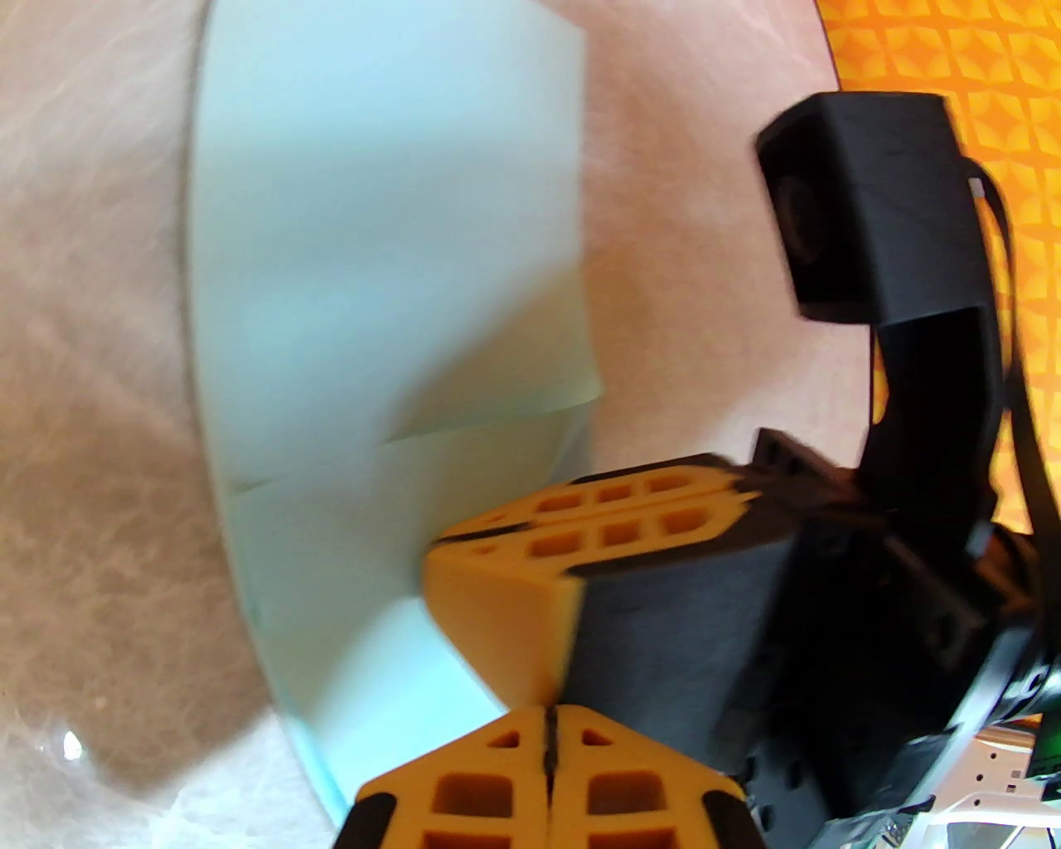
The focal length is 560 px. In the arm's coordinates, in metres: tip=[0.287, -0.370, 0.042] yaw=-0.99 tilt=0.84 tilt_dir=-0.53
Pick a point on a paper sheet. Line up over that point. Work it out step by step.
Paper sheet: pixel (395, 355)
Going straight down, the gripper lands at: (491, 695)
Offset right in the picture: about 0.001 m
Offset up in the picture: about 0.060 m
Picture right, in the arm's axes = (cos(yaw), sin(yaw)) = (cos(-0.99), sin(-0.99)) = (0.549, -0.836)
Picture up, in the arm's axes = (-sin(yaw), cos(yaw)) = (0.836, 0.549)
Move = offset right * picture right + offset up * picture up = 0.001 * (0.549, -0.836) + 0.060 * (0.836, 0.549) = (0.051, 0.032) m
New position = tip + move = (0.287, -0.370) + (0.051, 0.032) = (0.338, -0.338) m
Distance to move = sqrt(0.051^2 + 0.032^2) = 0.060 m
Lined up before the move (within 0.02 m)? 0.060 >= 0.02, so no
